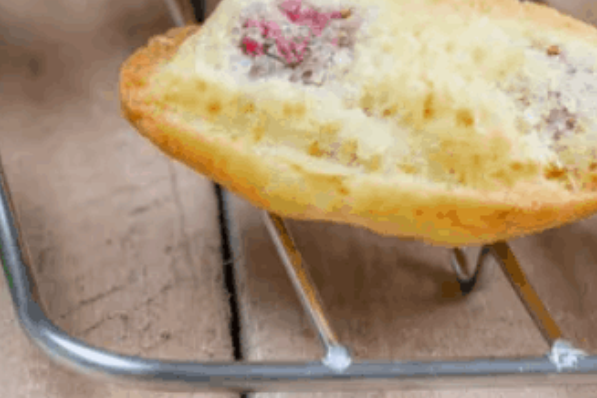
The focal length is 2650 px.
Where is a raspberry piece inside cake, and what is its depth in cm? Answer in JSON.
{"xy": [296, 39], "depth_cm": 39.3}
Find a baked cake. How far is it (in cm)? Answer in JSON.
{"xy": [411, 106], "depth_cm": 38.1}
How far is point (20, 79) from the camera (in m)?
0.452
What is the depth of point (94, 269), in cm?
40.1
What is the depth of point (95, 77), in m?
0.453
